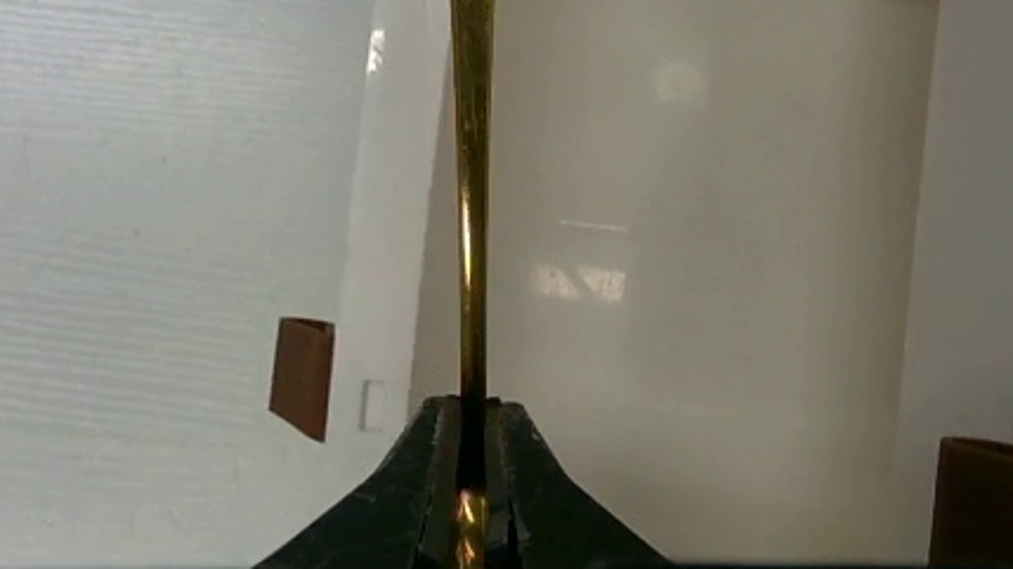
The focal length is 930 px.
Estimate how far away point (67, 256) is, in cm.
29.4
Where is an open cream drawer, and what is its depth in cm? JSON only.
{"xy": [716, 319], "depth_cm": 22.9}
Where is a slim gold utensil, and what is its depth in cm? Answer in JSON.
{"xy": [473, 12], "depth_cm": 13.1}
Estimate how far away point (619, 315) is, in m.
0.229
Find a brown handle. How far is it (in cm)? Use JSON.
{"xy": [303, 378], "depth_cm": 18.0}
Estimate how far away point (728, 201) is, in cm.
22.9
